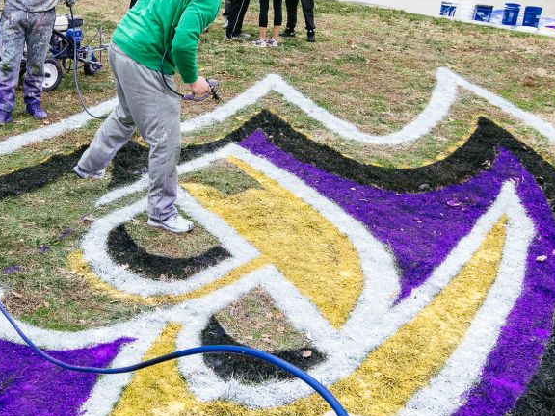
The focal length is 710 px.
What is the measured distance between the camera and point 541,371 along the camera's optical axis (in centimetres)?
442

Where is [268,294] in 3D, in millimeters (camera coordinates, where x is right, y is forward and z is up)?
(-70, 4795, -580)

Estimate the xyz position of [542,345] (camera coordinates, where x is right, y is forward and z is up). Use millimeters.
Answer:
(1660, 4674, -864)

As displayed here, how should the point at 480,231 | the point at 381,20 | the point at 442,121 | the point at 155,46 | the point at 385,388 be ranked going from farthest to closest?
1. the point at 381,20
2. the point at 442,121
3. the point at 480,231
4. the point at 155,46
5. the point at 385,388

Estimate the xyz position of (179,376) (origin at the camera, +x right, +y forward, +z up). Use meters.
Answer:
(-0.55, 3.95, -0.94)

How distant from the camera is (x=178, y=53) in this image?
15.6 feet

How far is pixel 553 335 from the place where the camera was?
479 cm

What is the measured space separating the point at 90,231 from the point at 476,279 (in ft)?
9.43

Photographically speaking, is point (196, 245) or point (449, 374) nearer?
point (449, 374)

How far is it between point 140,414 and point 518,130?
6.05 m

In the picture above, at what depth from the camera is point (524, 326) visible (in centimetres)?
485

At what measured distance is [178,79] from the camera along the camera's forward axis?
8.09 metres

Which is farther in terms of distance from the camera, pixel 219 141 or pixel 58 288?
pixel 219 141

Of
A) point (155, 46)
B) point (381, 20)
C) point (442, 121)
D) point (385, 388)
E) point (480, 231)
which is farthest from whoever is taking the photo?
point (381, 20)

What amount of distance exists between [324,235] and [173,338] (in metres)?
1.80

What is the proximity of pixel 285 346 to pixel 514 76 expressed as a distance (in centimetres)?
727

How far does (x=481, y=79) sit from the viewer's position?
9924 millimetres

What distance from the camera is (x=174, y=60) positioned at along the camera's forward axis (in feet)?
15.9

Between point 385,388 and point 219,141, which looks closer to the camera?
point 385,388

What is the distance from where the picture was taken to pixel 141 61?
191 inches

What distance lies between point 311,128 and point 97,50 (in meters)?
2.97

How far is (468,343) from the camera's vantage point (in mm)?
4608

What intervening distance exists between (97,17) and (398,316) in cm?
799
